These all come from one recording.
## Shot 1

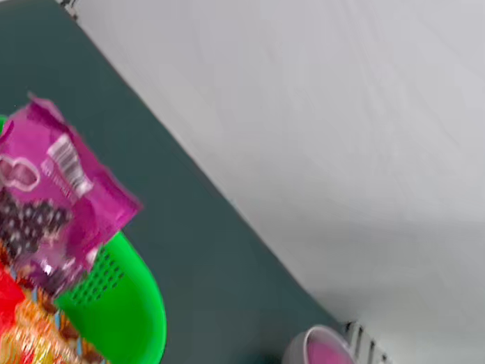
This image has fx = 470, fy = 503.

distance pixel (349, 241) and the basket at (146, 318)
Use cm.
About 47.2 centimeters.

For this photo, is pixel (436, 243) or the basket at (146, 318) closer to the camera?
The basket at (146, 318).

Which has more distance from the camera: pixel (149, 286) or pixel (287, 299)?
Pixel (287, 299).

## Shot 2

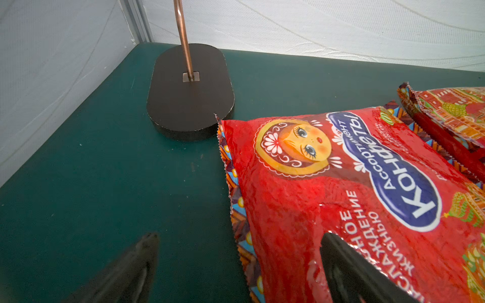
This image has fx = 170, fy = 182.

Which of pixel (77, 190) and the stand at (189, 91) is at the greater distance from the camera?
The stand at (189, 91).

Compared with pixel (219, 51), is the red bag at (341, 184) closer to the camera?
Yes.

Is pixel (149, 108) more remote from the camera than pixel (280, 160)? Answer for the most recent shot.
Yes.

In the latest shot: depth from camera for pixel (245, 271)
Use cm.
About 11.6 centimeters.

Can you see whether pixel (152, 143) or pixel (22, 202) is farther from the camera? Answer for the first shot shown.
Pixel (152, 143).

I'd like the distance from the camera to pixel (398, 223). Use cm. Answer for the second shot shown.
About 11.6 centimeters.

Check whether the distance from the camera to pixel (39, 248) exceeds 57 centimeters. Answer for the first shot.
No.

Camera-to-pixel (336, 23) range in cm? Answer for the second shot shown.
About 30.5 centimeters.

